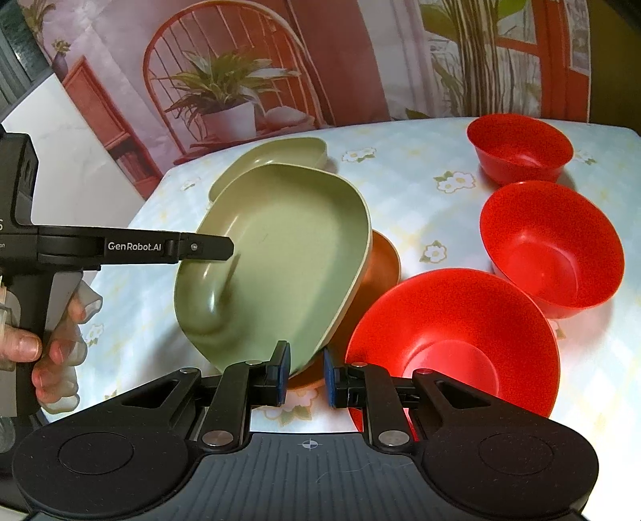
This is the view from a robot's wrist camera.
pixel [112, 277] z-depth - 40.8 cm
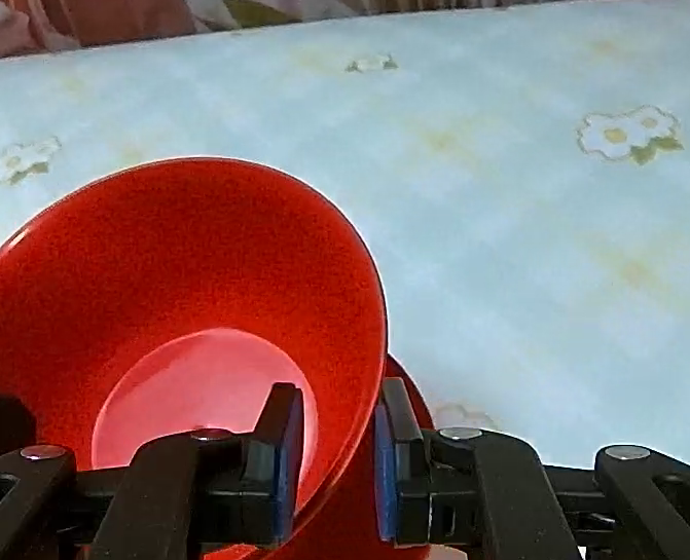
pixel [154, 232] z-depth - 18.9 cm
